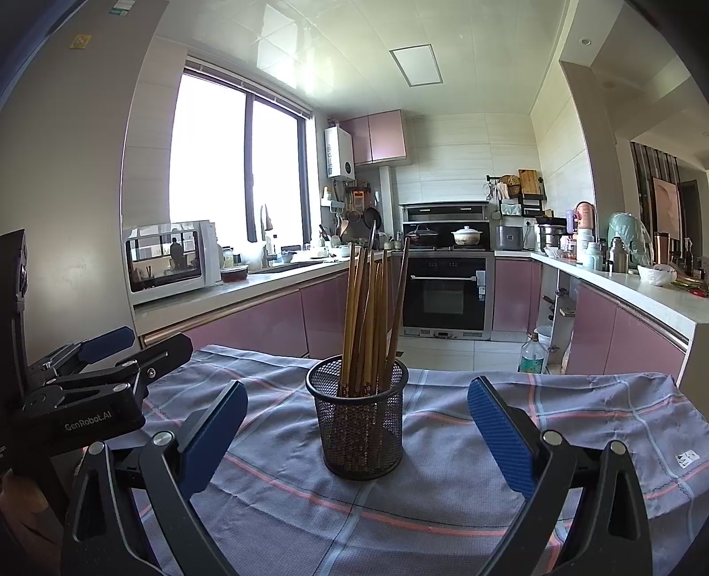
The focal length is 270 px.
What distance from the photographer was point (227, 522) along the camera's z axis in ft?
0.522

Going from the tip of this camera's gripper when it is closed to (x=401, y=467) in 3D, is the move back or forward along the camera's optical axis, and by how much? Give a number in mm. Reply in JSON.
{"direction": "forward", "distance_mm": 100}

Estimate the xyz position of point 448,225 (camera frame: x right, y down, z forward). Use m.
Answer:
(0.888, -0.785, 2.434)

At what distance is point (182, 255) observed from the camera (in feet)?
2.604

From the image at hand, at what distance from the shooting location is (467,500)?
0.176 metres

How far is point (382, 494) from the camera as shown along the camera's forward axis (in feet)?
0.647

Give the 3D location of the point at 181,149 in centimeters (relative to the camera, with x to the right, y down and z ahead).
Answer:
(-99.0, -89.7, 111.8)

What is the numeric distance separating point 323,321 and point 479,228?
73.07 inches

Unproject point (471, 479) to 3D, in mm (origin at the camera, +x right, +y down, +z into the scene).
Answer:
(106, 158, 198)

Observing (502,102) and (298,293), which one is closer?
(298,293)

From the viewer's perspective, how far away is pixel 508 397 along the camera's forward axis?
11.87 inches

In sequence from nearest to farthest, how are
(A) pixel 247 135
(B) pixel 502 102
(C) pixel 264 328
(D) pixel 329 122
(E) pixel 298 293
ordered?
(C) pixel 264 328, (E) pixel 298 293, (A) pixel 247 135, (B) pixel 502 102, (D) pixel 329 122

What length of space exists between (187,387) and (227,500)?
256 mm

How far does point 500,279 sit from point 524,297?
10.56 inches

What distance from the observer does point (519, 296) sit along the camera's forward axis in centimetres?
200.9

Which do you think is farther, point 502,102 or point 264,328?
point 502,102

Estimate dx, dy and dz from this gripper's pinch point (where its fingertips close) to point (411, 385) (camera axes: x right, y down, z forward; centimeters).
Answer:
(7.8, 7.5, 24.0)

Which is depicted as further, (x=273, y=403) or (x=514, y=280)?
(x=514, y=280)

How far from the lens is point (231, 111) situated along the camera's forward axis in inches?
55.41

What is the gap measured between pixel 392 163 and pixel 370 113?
61.9 centimetres

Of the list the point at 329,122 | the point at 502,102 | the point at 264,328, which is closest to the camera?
the point at 264,328

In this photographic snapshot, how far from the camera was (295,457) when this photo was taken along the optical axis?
9.87 inches

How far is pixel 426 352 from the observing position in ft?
7.105

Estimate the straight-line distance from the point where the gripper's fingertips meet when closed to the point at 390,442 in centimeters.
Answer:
13.0

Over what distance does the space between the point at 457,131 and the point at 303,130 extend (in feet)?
5.168

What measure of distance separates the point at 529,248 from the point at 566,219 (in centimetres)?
66.9

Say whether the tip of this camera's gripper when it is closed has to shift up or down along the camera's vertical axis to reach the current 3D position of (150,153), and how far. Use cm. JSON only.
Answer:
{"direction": "up", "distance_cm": 77.7}
